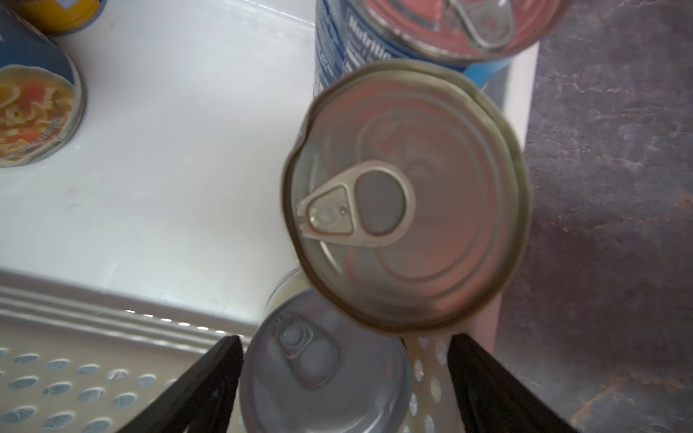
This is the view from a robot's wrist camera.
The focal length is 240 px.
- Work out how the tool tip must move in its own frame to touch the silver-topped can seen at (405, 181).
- 1.8 centimetres right / 6.4 centimetres up / 0.4 centimetres forward.
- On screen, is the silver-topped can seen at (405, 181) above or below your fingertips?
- Above.
